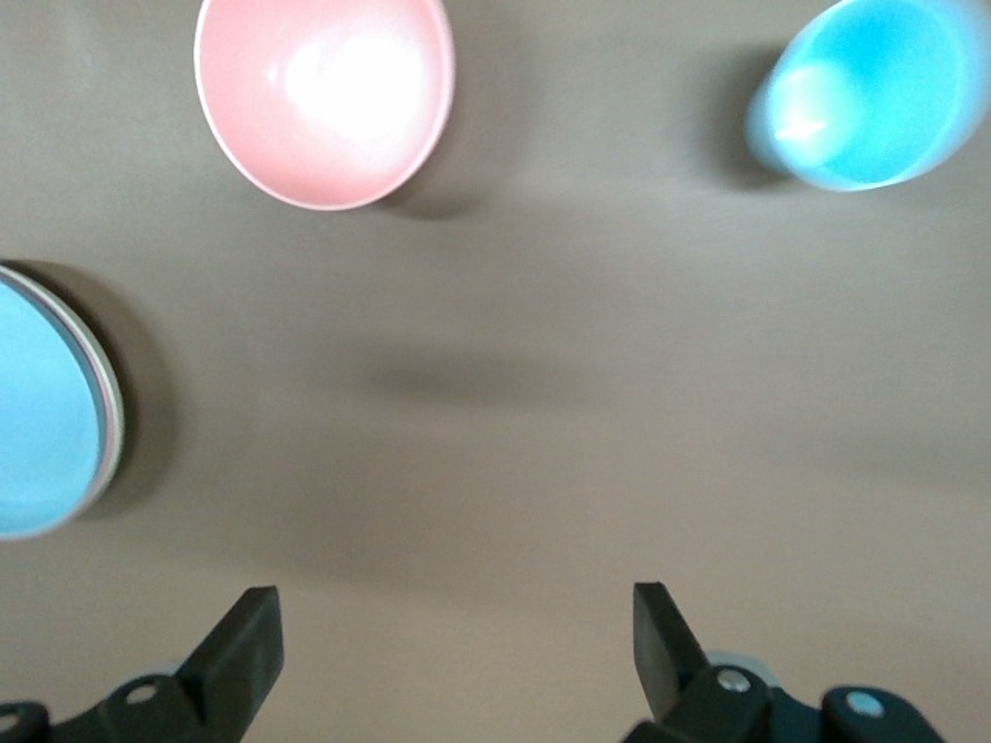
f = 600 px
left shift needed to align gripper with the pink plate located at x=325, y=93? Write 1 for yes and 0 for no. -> 1
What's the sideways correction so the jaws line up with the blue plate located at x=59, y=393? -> left: 29.4 centimeters
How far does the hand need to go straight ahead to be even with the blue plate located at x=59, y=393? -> 25.8 centimeters
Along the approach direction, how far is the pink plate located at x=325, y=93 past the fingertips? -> 20.5 centimeters
